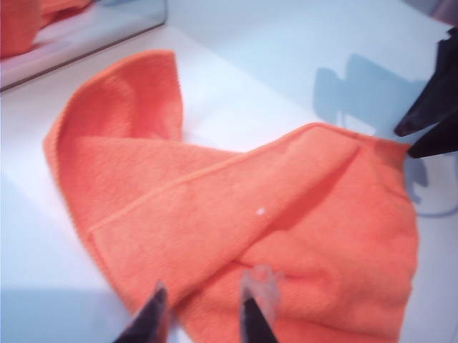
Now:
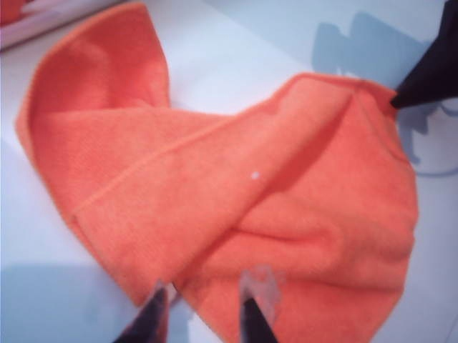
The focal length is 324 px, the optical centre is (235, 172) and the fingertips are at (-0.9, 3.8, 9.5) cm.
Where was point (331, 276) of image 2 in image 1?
[327, 317]
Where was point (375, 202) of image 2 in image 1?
[375, 249]
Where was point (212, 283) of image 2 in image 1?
[211, 314]
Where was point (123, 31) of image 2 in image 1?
[150, 72]
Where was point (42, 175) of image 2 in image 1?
[64, 194]
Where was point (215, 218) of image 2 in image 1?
[220, 248]
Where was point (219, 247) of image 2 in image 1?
[219, 279]
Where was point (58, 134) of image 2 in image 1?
[82, 157]
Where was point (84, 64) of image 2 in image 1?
[114, 97]
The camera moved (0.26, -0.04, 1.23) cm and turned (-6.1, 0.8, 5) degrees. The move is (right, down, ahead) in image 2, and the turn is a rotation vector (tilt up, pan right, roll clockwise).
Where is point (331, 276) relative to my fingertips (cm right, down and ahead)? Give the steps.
Match in image 1: (327, 317)
Lens distortion: small
Corrected for the turn = (327, 317) rotated by (6.1, -0.8, -5) degrees = (329, 269)
Disparity in y = 269 - 276 = -7 px, too small to triangulate
Estimated depth ≈ 18.2 cm
Right of the camera = (x - centre x) · depth / focal length = (331 - 235) · 18.2 / 324 = 5.4 cm
Down from the camera = (y - centre y) · depth / focal length = (276 - 172) · 18.2 / 324 = 5.8 cm
Offset = (right, down, depth) - fingertips = (5.4, 5.8, 18.2) - (-0.9, 3.8, 9.5) = (6.3, 2.0, 8.7) cm
Between the fingers? no
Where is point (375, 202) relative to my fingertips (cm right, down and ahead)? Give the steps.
Match in image 1: (375, 249)
Lens distortion: small
Corrected for the turn = (375, 249) rotated by (6.1, -0.8, -5) degrees = (372, 201)
Disparity in x = 372 - 375 = -3 px, too small to triangulate
Estimated depth ≈ 24.1 cm
Right of the camera = (x - centre x) · depth / focal length = (375 - 235) · 24.1 / 324 = 10.4 cm
Down from the camera = (y - centre y) · depth / focal length = (202 - 172) · 24.1 / 324 = 2.2 cm
Offset = (right, down, depth) - fingertips = (10.4, 2.2, 24.1) - (-0.9, 3.8, 9.5) = (11.3, -1.6, 14.6) cm
Between the fingers? no
